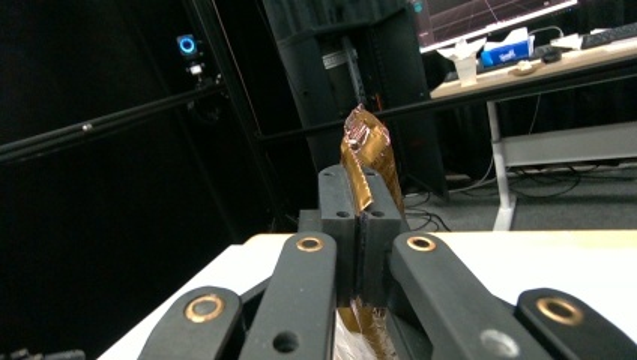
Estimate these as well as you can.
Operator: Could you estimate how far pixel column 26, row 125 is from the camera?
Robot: 0.95 m or so.
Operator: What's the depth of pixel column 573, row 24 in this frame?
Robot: 1.64 m or so.
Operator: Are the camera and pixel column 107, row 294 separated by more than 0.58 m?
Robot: yes
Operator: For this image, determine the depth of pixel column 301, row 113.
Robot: Roughly 1.58 m.
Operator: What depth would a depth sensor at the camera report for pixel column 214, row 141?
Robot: Around 1.50 m.
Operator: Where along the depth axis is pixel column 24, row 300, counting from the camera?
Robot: I'd estimate 0.91 m.
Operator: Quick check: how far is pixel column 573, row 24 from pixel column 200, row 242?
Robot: They're about 2.09 m apart.
